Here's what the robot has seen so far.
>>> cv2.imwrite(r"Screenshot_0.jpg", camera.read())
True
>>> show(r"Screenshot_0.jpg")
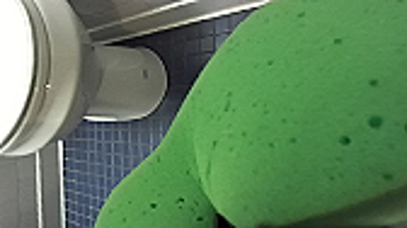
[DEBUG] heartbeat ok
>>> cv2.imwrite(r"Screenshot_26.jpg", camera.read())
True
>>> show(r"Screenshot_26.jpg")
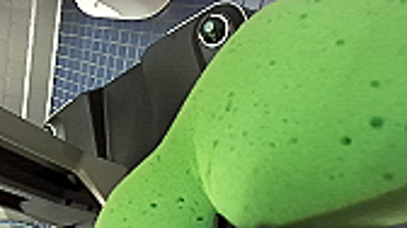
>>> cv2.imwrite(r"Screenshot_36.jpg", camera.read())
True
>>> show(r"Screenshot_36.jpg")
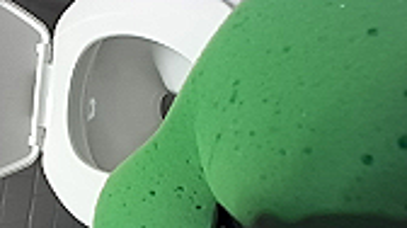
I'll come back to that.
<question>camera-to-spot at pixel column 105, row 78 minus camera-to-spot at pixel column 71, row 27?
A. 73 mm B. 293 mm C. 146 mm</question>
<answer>A. 73 mm</answer>
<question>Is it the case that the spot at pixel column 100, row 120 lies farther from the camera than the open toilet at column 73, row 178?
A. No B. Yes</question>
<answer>B. Yes</answer>
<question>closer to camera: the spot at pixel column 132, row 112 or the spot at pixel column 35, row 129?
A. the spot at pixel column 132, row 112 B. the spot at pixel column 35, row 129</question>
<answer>B. the spot at pixel column 35, row 129</answer>
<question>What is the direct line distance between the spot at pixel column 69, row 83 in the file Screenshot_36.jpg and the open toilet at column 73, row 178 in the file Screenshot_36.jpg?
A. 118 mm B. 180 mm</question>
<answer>B. 180 mm</answer>
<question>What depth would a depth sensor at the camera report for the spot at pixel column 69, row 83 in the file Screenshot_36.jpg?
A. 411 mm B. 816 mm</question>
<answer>A. 411 mm</answer>
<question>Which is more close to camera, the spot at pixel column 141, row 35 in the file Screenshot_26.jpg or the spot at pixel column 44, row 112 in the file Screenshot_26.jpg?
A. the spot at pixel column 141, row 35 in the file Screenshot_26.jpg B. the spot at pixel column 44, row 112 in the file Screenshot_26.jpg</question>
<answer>A. the spot at pixel column 141, row 35 in the file Screenshot_26.jpg</answer>
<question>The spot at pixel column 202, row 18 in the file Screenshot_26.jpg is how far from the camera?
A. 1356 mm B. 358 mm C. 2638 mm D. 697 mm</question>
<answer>B. 358 mm</answer>
